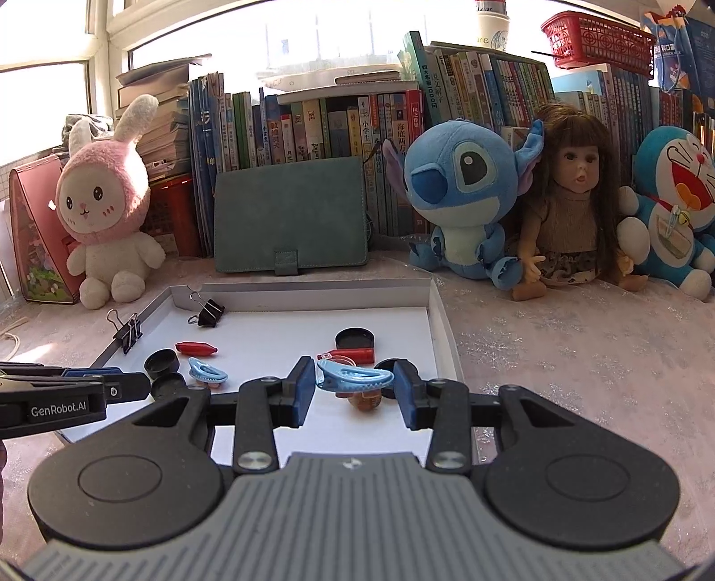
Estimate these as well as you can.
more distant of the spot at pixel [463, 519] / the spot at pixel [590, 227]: the spot at pixel [590, 227]
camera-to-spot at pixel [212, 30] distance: 0.56 meters
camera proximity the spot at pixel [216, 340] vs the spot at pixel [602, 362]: the spot at pixel [602, 362]
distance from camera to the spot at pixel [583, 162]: 0.30 meters
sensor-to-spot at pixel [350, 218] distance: 0.43 meters
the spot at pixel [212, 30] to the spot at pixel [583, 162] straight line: 0.79 meters
